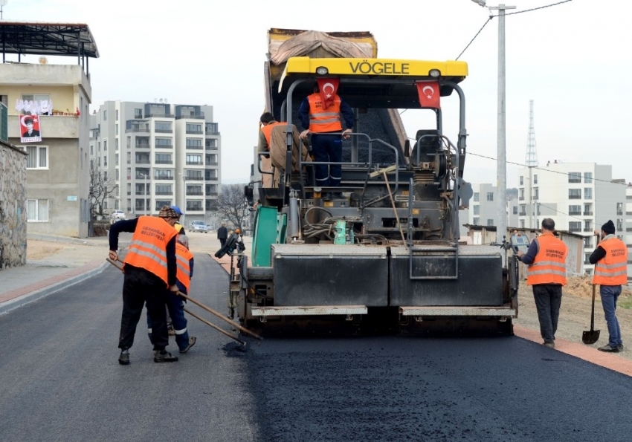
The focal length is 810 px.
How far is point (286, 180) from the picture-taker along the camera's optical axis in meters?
9.11

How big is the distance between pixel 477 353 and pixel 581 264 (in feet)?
72.7

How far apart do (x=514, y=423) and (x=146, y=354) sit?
403cm

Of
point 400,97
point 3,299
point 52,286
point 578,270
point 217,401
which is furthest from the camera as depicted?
point 578,270

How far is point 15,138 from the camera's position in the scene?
133 feet

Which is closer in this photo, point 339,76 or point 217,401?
point 217,401

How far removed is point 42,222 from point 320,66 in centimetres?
3543

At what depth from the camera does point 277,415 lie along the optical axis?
546 centimetres

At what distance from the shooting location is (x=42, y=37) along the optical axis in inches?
1585

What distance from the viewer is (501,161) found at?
17797mm

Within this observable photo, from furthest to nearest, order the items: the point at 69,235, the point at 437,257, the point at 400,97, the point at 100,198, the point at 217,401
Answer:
1. the point at 100,198
2. the point at 69,235
3. the point at 400,97
4. the point at 437,257
5. the point at 217,401

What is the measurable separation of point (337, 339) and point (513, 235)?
2.29 meters

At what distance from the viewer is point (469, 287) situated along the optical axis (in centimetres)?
827

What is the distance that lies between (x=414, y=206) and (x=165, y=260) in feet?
9.81

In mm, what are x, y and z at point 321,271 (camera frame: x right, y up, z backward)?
(56, -508, -8133)

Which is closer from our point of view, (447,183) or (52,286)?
(447,183)

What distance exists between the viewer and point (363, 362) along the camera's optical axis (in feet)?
23.8

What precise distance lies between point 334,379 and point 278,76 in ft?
20.1

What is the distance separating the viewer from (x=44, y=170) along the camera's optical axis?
135ft

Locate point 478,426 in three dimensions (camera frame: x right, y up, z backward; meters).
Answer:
(1.05, -1.32, -5.22)

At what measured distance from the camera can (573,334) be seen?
10.6 m

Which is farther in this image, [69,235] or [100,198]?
[100,198]

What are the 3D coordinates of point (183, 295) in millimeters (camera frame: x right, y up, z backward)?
(-1296, -726, -7906)
